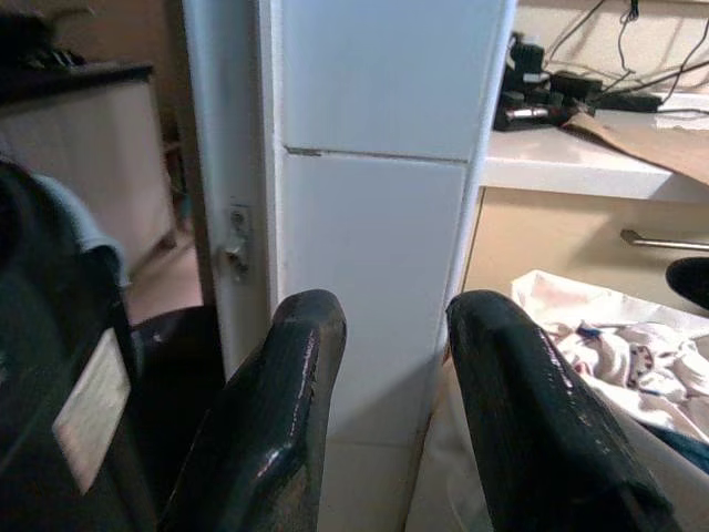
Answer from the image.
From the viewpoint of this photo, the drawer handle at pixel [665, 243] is 545 millimeters away.
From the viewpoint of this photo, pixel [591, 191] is 525 millimeters away.
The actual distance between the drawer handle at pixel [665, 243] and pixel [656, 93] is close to 550 millimeters.
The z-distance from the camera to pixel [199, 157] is 277 millimeters.
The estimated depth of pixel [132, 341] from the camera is 269 millimeters.
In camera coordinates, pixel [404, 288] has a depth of 331 millimeters.
